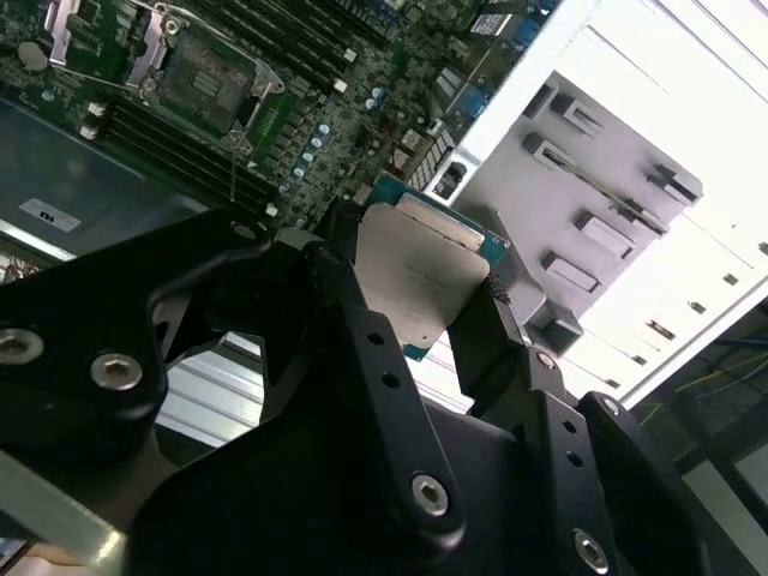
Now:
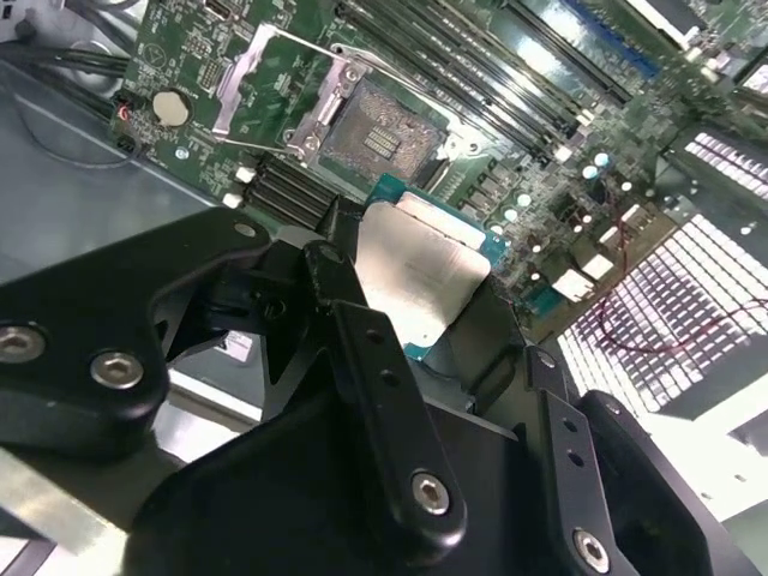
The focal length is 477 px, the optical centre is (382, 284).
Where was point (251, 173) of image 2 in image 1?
[100, 108]
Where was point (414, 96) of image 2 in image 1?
[225, 45]
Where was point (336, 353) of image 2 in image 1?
on the gripper
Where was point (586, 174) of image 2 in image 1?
[368, 106]
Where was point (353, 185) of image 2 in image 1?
[190, 122]
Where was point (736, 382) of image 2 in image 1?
hidden
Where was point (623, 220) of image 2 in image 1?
[403, 142]
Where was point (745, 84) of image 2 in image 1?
[471, 31]
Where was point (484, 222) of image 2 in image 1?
[301, 153]
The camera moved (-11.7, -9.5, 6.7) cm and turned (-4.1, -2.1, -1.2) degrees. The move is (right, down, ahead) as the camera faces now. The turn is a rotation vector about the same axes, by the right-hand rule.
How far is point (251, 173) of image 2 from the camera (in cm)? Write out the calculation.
Same point in image 1: (100, 108)
Lens distortion: small
Corrected for the turn = (100, 108) rotated by (4.1, 2.1, 1.2) degrees = (119, 66)
Shift in x = 119 - 251 = -132 px
Pixels from centre = 119 - 382 = -263 px
Depth = (focal length * move right - pixels from centre * move ahead) / shift = (477 * (-11.7) - (-263) * 6.7) / (-132) = (-5580.9 - (-1762.1)) / (-132) = -3818.8 / (-132) = 28.9 cm
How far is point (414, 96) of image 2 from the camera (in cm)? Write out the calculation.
Same point in image 1: (225, 45)
Lens distortion: small
Corrected for the turn = (225, 45) rotated by (4.1, 2.1, 1.2) degrees = (244, 0)
Shift in x = 244 - 414 = -170 px
Pixels from centre = 244 - 382 = -138 px
Depth = (focal length * move right - pixels from centre * move ahead) / shift = (477 * (-11.7) - (-138) * 6.7) / (-170) = (-5580.9 - (-924.6)) / (-170) = -4656.3 / (-170) = 27.4 cm
